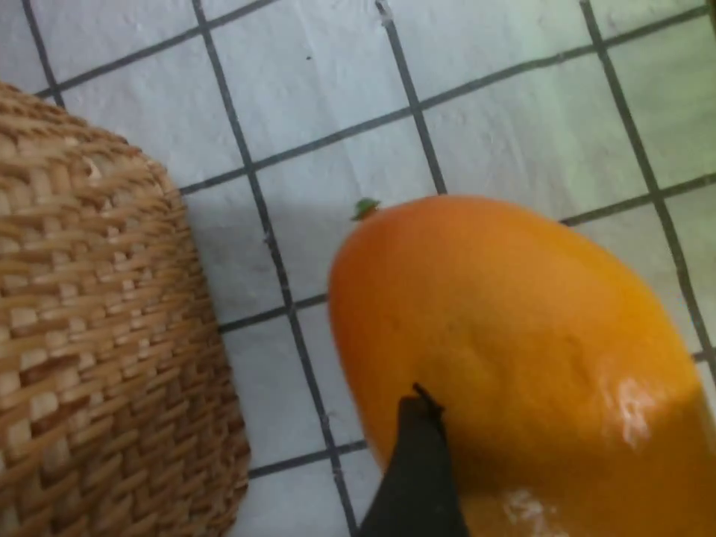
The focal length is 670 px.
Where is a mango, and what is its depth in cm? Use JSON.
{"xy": [520, 358], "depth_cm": 10.9}
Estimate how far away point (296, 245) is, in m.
0.192
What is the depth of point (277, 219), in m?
0.194
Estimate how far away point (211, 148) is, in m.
0.199
